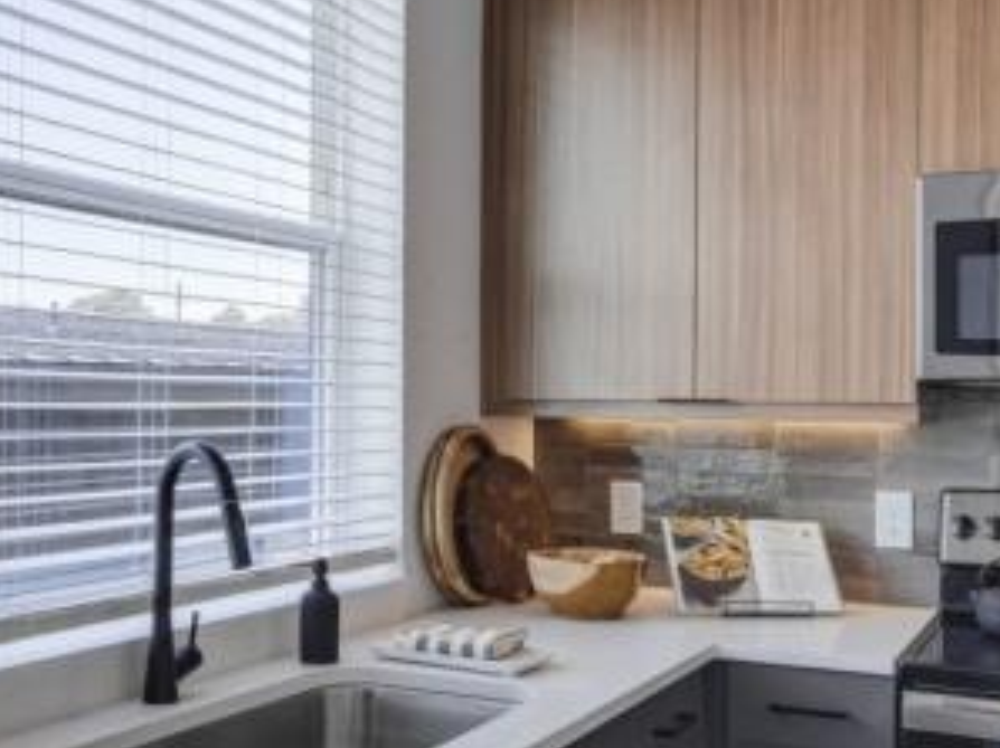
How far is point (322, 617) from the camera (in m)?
2.287
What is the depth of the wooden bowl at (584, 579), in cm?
272.7
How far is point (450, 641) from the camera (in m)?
2.248
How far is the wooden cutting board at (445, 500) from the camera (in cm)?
288.5
